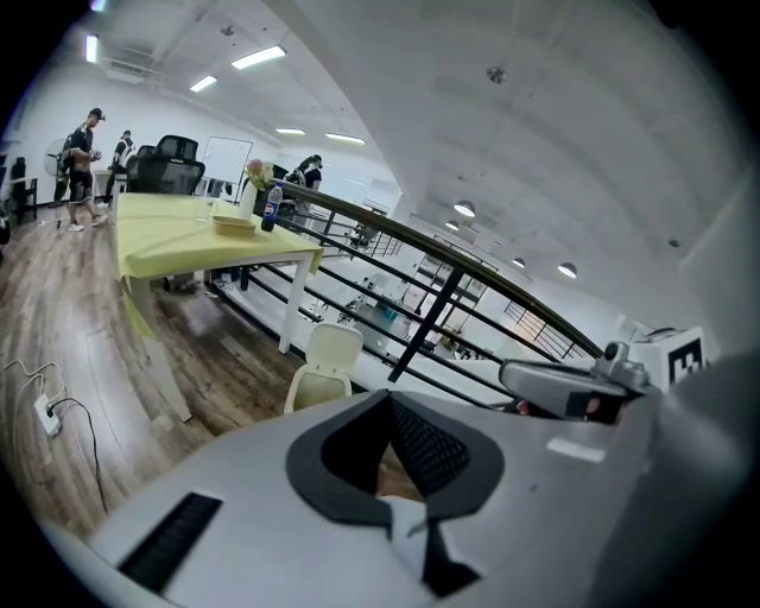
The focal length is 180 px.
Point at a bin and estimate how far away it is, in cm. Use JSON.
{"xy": [312, 386], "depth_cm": 70.5}
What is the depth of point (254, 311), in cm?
119.4
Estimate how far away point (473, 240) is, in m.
6.107
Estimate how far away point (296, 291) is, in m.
0.936
